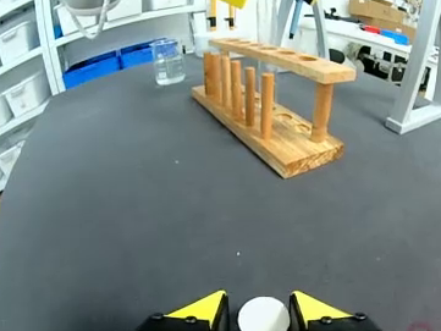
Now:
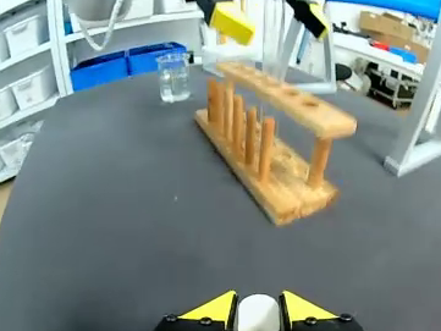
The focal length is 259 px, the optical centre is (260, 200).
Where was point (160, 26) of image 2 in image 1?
[150, 23]
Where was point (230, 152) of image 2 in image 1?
[229, 117]
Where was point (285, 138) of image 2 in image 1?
[284, 104]
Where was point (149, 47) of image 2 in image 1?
[140, 45]
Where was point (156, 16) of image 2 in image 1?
[146, 13]
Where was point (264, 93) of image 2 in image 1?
[260, 53]
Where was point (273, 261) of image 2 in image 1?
[282, 213]
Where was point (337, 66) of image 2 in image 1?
[331, 50]
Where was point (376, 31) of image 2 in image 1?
[366, 15]
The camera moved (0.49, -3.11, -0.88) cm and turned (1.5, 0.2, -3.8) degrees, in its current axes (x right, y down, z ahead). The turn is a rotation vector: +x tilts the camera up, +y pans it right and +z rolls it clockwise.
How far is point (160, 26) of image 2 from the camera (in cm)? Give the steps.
Same point in image 1: (150, 23)
Lens distortion: too large to triangulate
Depth ≈ 177.6 cm
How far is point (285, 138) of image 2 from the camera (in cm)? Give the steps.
Same point in image 1: (284, 104)
Lens distortion: too large to triangulate
Depth ≈ 33.8 cm
